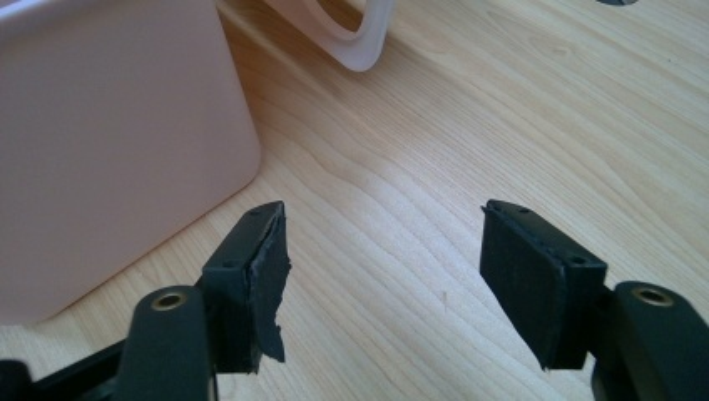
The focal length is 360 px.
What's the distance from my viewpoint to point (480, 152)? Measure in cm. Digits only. 22.0
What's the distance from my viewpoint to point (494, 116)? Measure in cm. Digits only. 23.3
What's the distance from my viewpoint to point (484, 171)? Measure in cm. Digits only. 21.4
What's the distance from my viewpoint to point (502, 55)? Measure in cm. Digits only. 25.8
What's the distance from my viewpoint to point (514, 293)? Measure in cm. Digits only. 8.6
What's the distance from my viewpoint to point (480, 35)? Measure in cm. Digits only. 26.8
